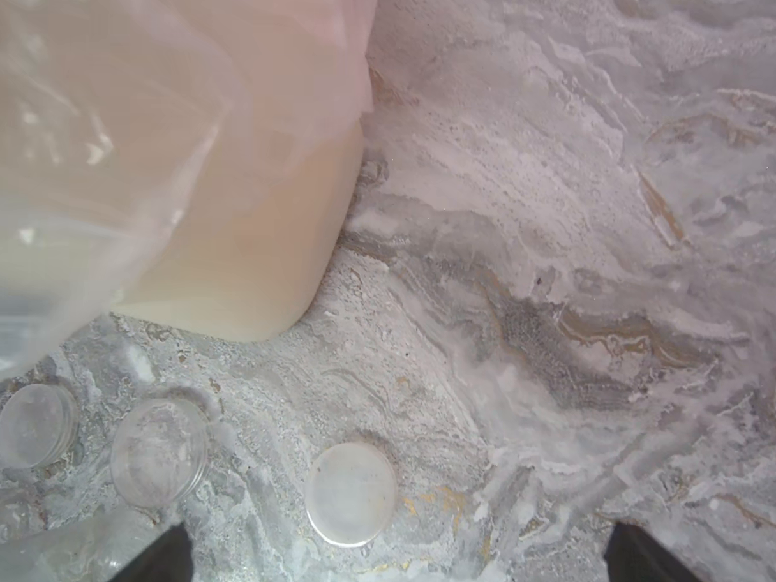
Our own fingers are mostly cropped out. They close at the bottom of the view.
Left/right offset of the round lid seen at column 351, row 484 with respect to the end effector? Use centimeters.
left 3.0 centimeters
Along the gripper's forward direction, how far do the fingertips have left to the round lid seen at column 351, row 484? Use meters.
about 0.131 meters
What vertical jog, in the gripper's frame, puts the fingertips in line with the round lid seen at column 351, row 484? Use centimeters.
down 12.3 centimeters
